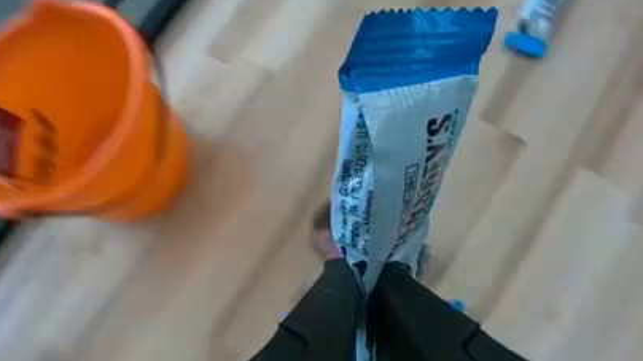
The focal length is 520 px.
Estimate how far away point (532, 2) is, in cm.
43.2
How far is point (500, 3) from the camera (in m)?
0.447
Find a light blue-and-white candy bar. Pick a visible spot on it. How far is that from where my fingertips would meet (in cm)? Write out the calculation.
Where the fingertips would meet: pixel (366, 285), depth: about 11.0 cm
Light blue-and-white candy bar: pixel (406, 177), depth: about 9.3 cm
Ahead = object depth - fingertip depth = 9.3 - 11.0 = -1.7 cm
Right of the fingertips: about 0.6 cm
Down from the fingertips: about -2.2 cm
Straight-line distance = sqrt(ahead^2 + right^2 + down^2) = sqrt((-1.7)^2 + 0.6^2 + (-2.2)^2) = 2.8 cm
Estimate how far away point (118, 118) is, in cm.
48.7
